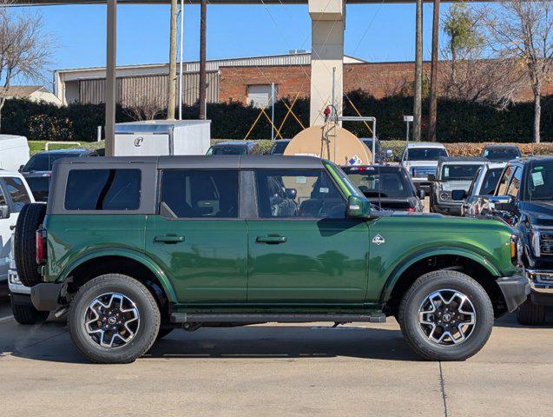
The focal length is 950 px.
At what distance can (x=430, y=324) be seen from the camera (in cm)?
885

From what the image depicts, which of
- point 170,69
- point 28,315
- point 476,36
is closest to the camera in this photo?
point 28,315

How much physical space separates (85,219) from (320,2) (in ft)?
74.4

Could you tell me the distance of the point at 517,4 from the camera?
148 ft

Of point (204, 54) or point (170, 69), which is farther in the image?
point (204, 54)

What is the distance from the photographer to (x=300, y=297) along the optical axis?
8.80 m

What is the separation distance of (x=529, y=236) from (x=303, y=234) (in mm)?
3167

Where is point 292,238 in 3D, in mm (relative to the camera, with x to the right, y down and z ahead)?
(153, 278, 8797)

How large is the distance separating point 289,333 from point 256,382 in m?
2.58

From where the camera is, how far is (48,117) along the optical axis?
55.8 metres

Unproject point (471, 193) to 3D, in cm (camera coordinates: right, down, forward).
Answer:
(347, -27, 1688)

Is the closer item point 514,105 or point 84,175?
point 84,175

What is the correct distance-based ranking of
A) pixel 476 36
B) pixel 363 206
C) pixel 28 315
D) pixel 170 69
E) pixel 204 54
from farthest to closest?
pixel 476 36 > pixel 204 54 > pixel 170 69 > pixel 28 315 > pixel 363 206

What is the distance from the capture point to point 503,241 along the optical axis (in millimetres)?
8867

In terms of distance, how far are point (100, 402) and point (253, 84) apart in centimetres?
5307

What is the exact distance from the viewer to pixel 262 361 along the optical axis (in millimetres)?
9117

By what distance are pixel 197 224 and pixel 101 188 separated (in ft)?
3.35

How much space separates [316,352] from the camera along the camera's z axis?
959 centimetres

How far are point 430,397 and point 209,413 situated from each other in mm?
1780

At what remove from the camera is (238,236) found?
8.81 meters

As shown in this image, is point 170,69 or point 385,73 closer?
point 170,69

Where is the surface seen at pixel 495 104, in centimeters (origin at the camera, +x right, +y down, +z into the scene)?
(1134, -538, 4922)

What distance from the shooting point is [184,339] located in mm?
10547
